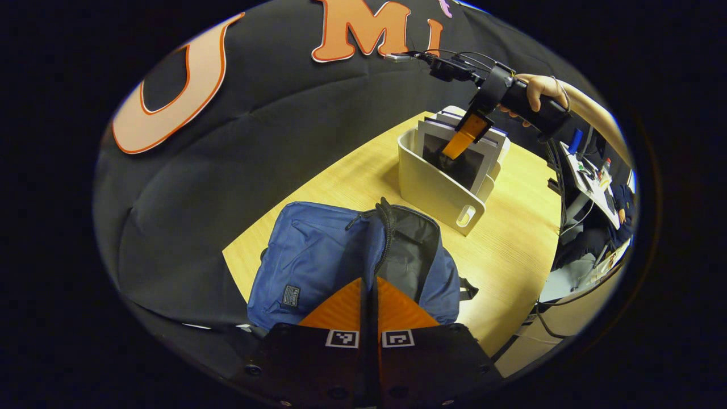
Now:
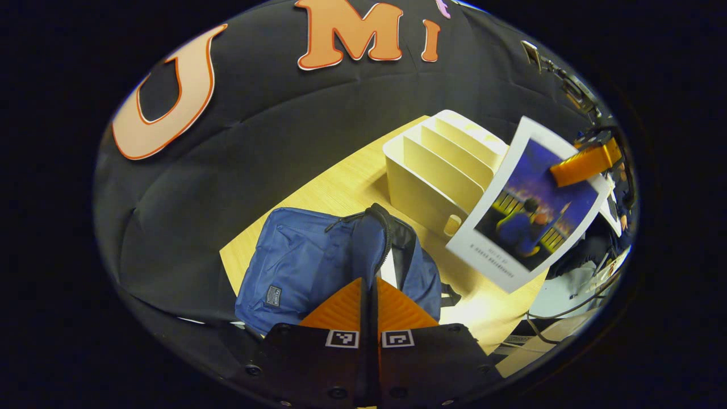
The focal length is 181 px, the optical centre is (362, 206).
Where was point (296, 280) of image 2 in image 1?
[316, 279]
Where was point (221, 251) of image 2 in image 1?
[224, 251]
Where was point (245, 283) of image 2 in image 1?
[257, 284]
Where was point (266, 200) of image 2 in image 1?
[271, 196]
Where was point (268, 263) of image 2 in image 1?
[283, 261]
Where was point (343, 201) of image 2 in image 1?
[352, 195]
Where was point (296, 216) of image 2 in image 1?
[312, 210]
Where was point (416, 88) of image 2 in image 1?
[418, 84]
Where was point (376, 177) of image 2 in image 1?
[385, 170]
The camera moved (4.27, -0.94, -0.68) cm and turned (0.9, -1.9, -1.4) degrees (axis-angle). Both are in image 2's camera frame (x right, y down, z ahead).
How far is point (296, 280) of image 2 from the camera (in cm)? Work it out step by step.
In image 1: (316, 279)
Lens distortion: too large to triangulate
Depth: about 28.4 cm
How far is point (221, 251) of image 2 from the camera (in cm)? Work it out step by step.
In image 1: (224, 251)
Lens distortion: too large to triangulate
Depth: about 40.4 cm
